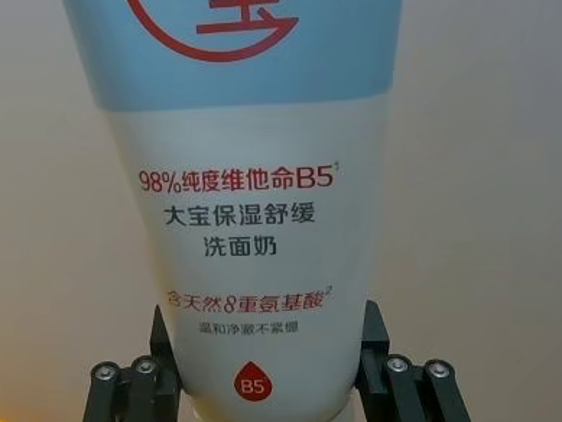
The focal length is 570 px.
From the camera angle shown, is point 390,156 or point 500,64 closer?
point 500,64

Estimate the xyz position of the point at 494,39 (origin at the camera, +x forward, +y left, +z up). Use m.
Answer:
(0.218, -0.079, 0.064)

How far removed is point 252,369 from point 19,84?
0.21 m

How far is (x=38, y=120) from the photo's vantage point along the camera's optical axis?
27.5cm

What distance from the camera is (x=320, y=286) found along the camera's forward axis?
0.426ft

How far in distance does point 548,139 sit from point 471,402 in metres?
0.13

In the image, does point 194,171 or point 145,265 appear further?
point 145,265

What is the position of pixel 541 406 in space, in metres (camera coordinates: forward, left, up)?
(0.275, -0.121, -0.092)

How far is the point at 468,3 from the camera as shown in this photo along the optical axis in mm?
215

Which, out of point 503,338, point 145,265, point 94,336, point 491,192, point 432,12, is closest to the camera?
point 432,12

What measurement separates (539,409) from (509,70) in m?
0.16

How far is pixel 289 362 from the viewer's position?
13.6 centimetres

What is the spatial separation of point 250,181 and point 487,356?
20.2 cm

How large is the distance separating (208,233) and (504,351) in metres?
0.20

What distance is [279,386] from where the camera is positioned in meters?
0.14

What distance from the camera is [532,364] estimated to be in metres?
0.27

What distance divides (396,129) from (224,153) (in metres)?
0.14

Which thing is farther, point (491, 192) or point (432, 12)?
point (491, 192)

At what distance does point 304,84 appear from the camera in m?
0.10

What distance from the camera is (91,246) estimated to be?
0.982 ft

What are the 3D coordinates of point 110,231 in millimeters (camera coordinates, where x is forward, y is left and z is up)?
(293, 90, -11)

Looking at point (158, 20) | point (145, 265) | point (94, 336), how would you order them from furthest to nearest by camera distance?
1. point (94, 336)
2. point (145, 265)
3. point (158, 20)

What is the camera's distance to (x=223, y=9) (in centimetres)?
9.3
